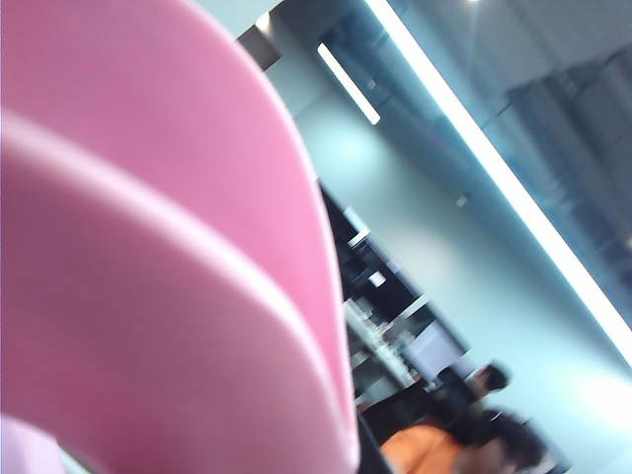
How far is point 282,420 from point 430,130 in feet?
14.381

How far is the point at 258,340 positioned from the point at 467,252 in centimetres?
416.3

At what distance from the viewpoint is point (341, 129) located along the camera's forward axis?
4399 millimetres

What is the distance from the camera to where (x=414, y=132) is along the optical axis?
4267 millimetres

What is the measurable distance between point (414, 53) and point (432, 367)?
260.3 cm

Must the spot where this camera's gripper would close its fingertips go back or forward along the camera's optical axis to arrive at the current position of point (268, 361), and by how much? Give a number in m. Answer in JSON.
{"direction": "back", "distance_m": 0.023}

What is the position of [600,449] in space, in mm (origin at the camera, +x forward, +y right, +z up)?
(3617, 2252, -1728)

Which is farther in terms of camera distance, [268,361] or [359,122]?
[359,122]

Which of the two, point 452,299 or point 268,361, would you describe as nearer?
point 268,361

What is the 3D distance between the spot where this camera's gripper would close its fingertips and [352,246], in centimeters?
394.1

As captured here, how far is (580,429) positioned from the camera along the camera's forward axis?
3659 mm

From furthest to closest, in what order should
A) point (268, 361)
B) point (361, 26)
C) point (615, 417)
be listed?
point (361, 26) > point (615, 417) > point (268, 361)

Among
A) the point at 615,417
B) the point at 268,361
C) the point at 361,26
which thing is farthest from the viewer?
the point at 361,26

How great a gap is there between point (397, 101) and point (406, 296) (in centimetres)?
185.5

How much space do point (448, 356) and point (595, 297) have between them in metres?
1.256

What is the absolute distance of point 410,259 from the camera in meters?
4.089

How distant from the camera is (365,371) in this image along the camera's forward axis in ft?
11.202

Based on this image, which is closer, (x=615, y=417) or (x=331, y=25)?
(x=615, y=417)

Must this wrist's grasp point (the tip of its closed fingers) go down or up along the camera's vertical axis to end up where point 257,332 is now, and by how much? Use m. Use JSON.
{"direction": "up", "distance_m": 0.022}

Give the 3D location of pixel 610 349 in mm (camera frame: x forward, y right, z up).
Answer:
(3718, 2385, -936)

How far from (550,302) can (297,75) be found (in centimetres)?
314.5

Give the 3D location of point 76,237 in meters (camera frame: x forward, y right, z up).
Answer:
(0.063, -0.034, 0.000)

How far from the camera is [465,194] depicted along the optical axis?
412.0 cm

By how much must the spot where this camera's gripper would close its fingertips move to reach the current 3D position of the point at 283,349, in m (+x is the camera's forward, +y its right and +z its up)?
(-0.022, 0.003, 0.019)

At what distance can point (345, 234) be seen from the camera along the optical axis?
4.047 m

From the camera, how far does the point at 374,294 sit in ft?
13.083

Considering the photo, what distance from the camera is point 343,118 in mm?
4409
